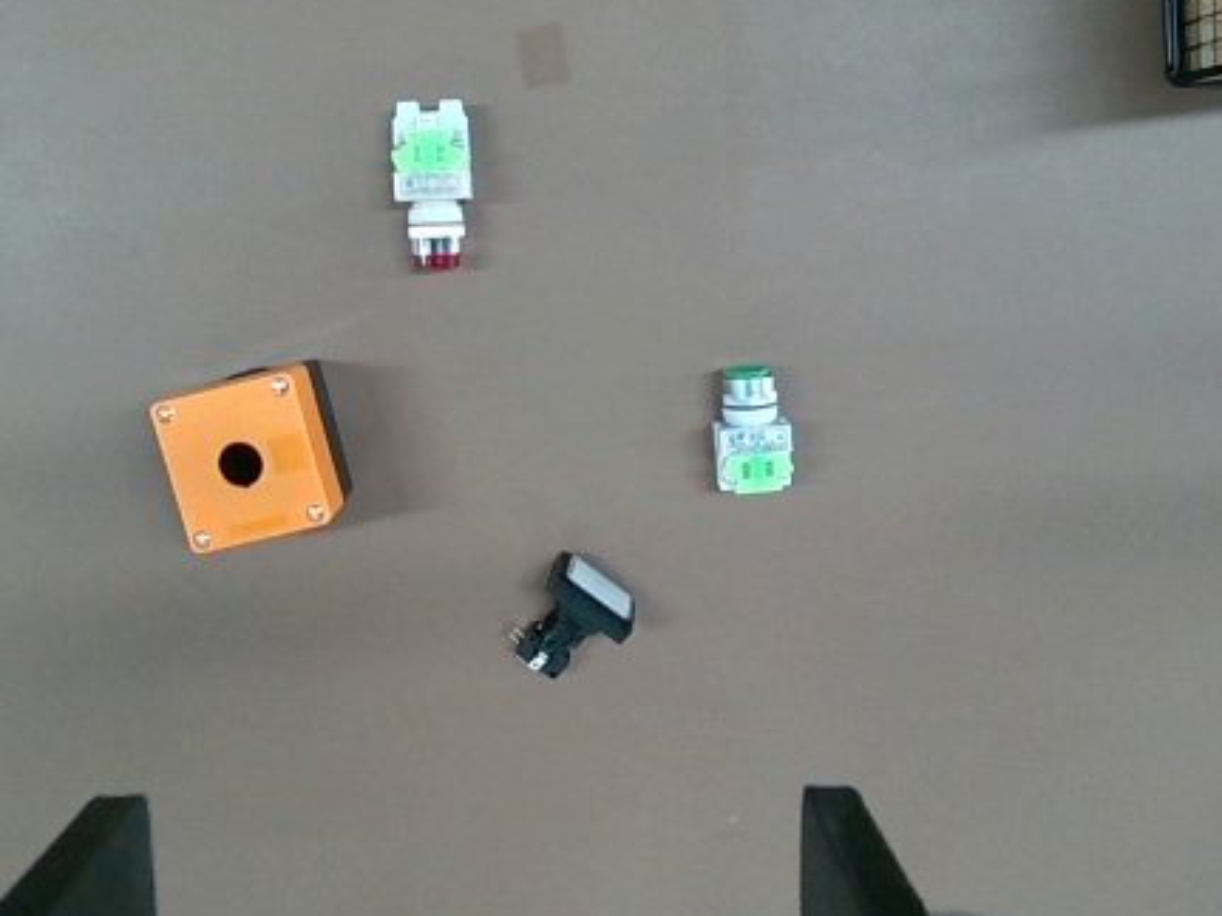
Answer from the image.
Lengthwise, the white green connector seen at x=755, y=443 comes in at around 6.4 centimetres.
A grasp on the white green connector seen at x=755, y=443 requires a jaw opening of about 4.0 centimetres.
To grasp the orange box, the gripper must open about 8.1 centimetres.
